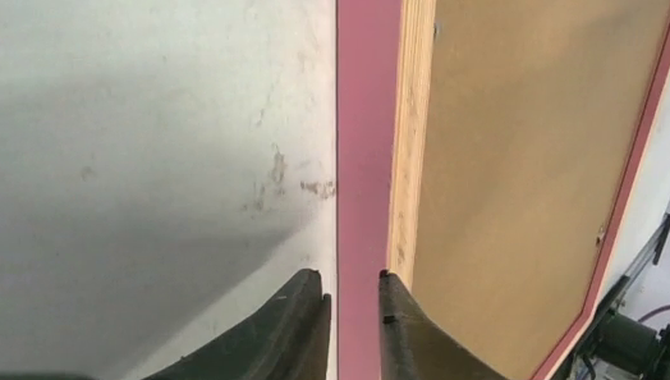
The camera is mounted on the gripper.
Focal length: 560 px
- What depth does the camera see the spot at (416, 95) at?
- 0.163 m.
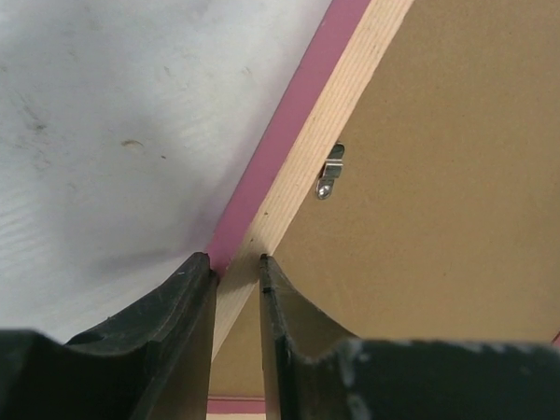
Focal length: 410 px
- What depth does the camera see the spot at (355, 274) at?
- 0.201 m.
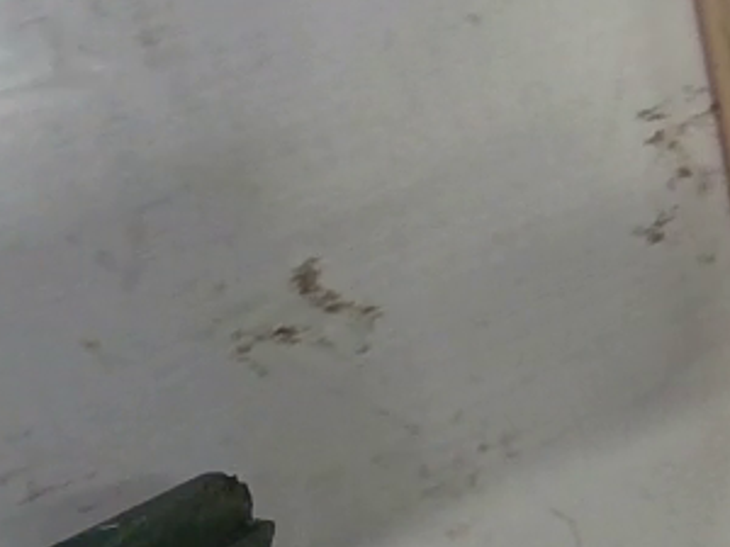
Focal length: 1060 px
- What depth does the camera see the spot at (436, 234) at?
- 0.161 m.
